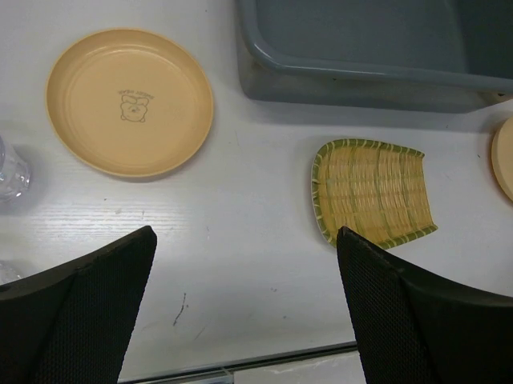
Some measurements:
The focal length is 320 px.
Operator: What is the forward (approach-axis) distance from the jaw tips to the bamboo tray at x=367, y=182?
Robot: 0.246 m
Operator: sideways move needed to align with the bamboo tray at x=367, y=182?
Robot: Right: 0.177 m
